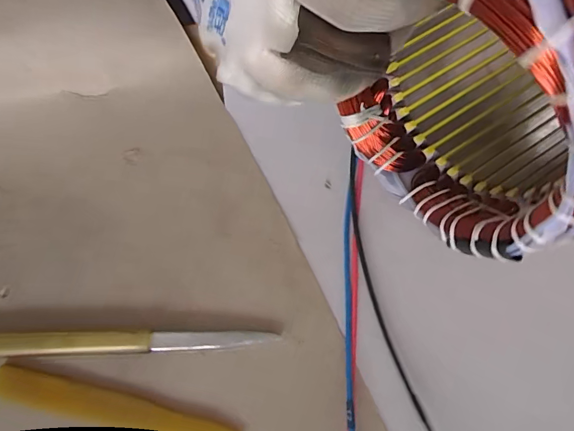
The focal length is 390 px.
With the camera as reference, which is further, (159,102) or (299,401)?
(159,102)

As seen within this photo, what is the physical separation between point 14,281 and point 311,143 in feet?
0.628

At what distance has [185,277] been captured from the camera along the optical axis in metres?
0.222

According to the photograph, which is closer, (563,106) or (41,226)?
(563,106)

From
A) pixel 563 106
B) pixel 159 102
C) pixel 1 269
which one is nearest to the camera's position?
pixel 563 106

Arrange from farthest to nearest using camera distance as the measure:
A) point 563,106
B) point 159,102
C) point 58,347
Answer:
point 159,102 > point 58,347 > point 563,106

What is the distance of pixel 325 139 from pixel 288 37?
100mm

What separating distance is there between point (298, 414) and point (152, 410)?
0.248 feet

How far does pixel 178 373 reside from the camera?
0.203 metres

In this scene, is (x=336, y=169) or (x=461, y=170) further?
(x=336, y=169)

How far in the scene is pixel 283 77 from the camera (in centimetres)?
17.1

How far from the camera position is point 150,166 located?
247 millimetres

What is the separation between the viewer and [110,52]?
0.805 ft

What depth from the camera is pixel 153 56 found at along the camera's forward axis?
0.837 feet

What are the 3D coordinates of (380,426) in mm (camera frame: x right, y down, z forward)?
(46, 105, 196)

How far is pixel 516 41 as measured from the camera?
11.4 centimetres

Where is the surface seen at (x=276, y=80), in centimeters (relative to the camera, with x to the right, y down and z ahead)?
(-0.5, -5.9, 17.2)

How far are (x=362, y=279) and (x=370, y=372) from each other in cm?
4.9

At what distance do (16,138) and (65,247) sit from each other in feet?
0.273

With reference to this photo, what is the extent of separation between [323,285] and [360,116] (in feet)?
0.322

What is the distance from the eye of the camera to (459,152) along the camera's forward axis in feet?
0.728

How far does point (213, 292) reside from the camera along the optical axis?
0.219 metres

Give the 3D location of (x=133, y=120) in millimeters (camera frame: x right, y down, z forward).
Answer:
(-102, -63, 255)
